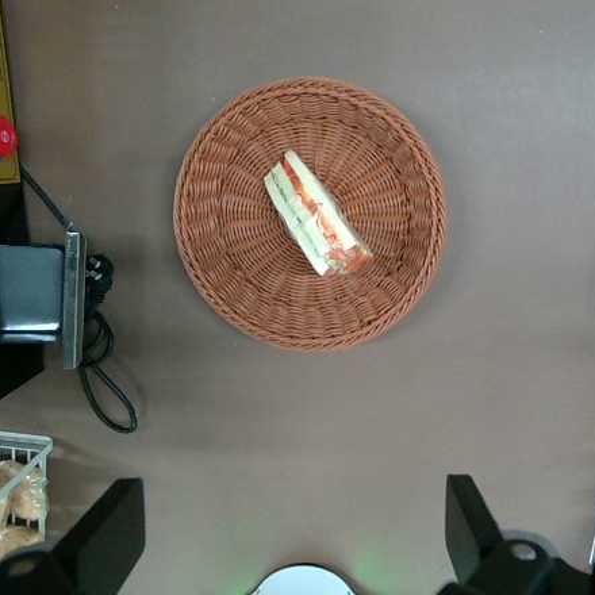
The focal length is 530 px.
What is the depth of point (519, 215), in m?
0.62
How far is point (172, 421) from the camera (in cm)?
67.0
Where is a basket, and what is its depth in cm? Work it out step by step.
Pixel: (364, 152)
Endpoints: (310, 77), (310, 349)
Apparent size = 349 - 77 = 272 px
Real size ≈ 29.1 cm
Distance from the camera = focal length × real size / apparent size = 530 × 29.1 / 272 = 56.7 cm
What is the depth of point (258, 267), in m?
0.61
